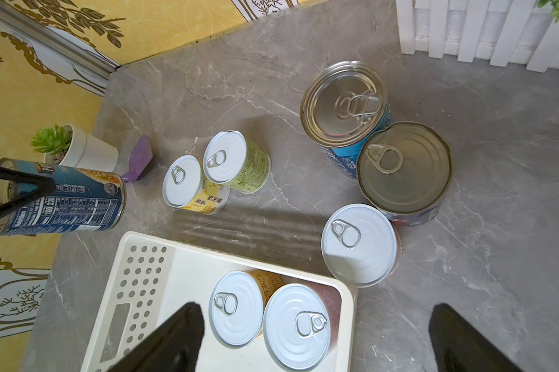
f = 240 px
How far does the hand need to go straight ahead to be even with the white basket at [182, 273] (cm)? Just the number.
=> 22.4
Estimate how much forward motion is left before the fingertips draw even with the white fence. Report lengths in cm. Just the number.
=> 23.6
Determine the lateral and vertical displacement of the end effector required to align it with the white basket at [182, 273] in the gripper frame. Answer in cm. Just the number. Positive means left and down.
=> (21.2, 21.7)
